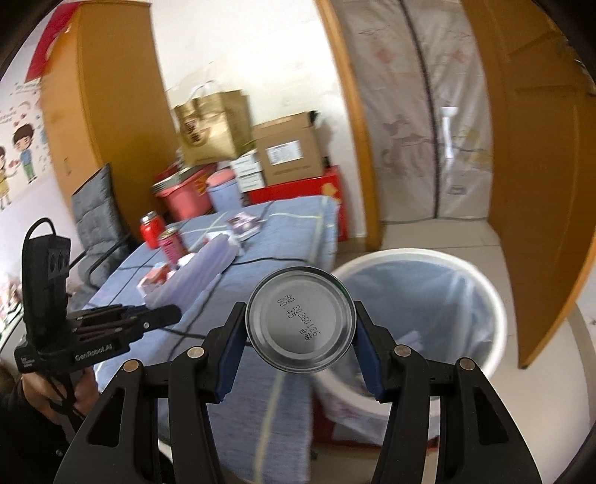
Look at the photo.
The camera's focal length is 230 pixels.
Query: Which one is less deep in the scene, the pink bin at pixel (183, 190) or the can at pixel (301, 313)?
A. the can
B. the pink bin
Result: A
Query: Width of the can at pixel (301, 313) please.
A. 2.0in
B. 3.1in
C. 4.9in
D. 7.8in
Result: A
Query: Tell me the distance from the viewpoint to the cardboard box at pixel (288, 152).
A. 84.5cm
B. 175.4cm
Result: A
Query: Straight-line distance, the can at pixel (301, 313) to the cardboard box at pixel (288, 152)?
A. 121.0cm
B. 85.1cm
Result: B
